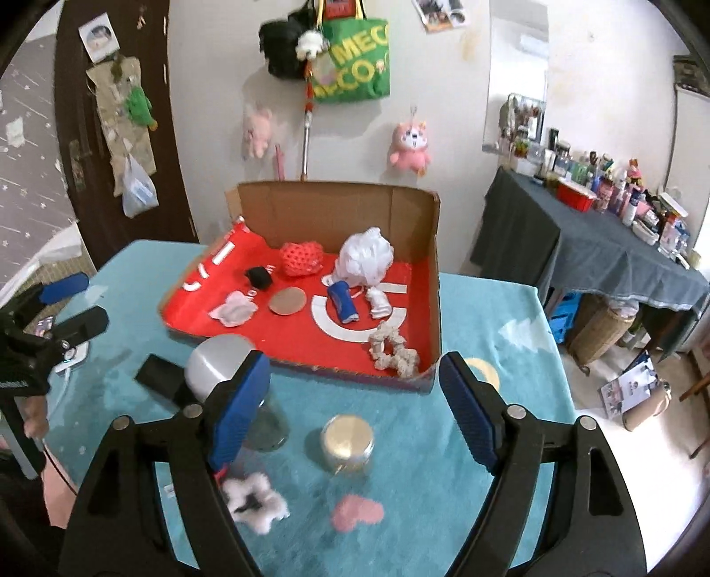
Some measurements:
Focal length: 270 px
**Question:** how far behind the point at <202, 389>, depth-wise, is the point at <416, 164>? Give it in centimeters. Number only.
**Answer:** 95.0

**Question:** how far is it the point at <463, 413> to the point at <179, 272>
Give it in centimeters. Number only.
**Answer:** 55.4

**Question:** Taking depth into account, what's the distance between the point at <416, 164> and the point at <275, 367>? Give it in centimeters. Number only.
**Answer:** 107.4

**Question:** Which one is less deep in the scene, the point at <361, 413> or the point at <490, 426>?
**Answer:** point at <490, 426>

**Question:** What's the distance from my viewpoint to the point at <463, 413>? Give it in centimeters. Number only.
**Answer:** 8.2

